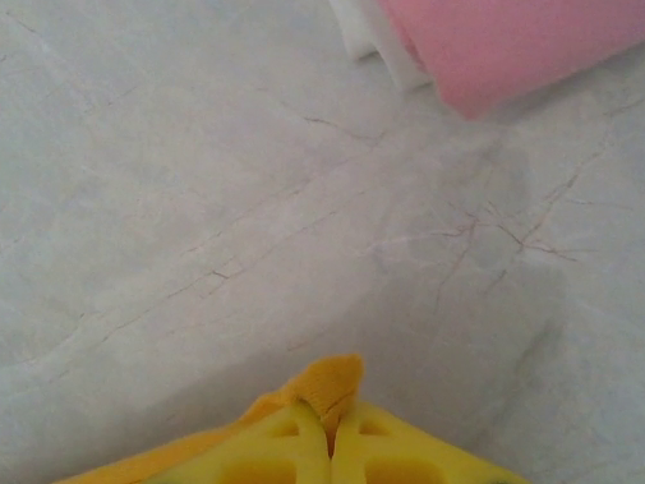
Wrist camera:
Input: Along the viewing direction, how far away is the point at (x=28, y=17), in centimetres? Round it.
Output: I'd say 16 centimeters.
Input: Along the viewing direction, how far away is the point at (x=461, y=225), in centimetres? Round it.
Output: I'd say 13 centimeters.
Input: Along the viewing direction, how far away is the point at (x=60, y=123), in centimetres? Round it.
Output: I'd say 16 centimeters.
Input: Along the viewing direction, how far away is the point at (x=351, y=408), in centimetres? Round it.
Output: I'd say 9 centimeters.
